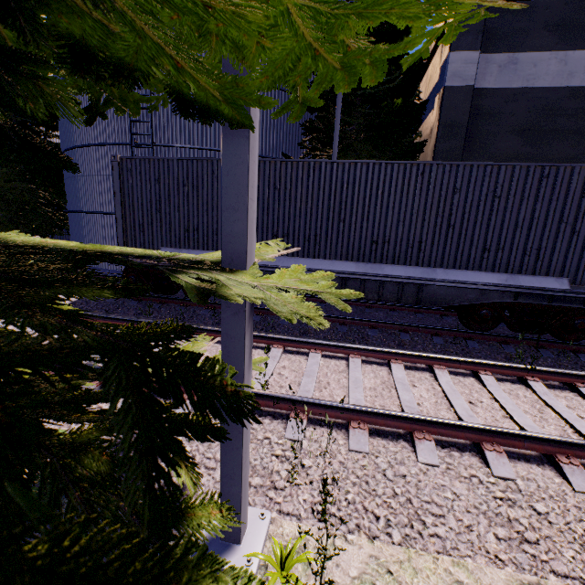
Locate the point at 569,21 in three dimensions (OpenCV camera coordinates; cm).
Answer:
(876, -856, 923)

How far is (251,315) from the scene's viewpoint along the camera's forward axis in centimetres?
210

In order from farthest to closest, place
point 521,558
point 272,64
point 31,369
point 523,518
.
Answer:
point 523,518 > point 521,558 > point 272,64 > point 31,369

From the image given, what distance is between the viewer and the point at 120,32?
1.08 metres

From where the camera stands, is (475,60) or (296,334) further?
(475,60)

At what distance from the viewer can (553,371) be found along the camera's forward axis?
517 cm

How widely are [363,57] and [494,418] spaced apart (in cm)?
484

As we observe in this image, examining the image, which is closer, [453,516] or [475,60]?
[453,516]

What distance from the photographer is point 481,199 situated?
6.57 metres

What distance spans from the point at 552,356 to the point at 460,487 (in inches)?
218

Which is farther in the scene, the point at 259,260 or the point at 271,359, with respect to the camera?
the point at 271,359

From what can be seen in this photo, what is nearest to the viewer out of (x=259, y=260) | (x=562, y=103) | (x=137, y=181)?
(x=259, y=260)

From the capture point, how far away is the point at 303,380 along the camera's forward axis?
15.8 ft

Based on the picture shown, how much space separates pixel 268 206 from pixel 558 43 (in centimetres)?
1098

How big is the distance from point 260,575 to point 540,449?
336 centimetres

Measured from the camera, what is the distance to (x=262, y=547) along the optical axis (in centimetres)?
240

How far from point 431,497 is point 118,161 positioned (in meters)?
9.78

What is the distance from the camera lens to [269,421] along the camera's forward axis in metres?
3.81

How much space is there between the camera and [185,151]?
43.4 ft

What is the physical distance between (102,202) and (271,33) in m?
16.5

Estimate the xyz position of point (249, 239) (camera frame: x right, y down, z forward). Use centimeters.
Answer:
(-28, -34, 190)

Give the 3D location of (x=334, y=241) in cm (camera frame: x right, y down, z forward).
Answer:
(105, -129, 741)

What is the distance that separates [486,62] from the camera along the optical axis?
9828 millimetres
